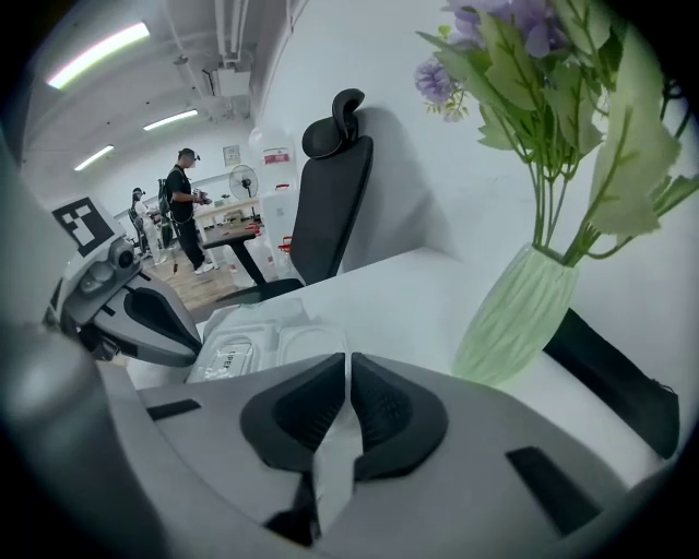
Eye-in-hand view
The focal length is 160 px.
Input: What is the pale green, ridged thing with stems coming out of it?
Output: A vase
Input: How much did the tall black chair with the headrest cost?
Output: The photo can't show what the chair cost.
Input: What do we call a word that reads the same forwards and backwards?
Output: It's called a palindrome.
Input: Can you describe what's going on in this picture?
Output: A gripper with black fingers is held over a white table, with flowers on the right and a clear plastic package near the middle. Behind it is a black office chair, and farther back people stand in a bright workshop-like room with a fan and long ceiling lights.
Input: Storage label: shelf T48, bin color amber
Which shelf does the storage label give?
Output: T48
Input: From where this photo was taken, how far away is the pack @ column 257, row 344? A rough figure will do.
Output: 0.12 meters
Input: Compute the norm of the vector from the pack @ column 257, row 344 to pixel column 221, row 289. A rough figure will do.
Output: 2.00 meters
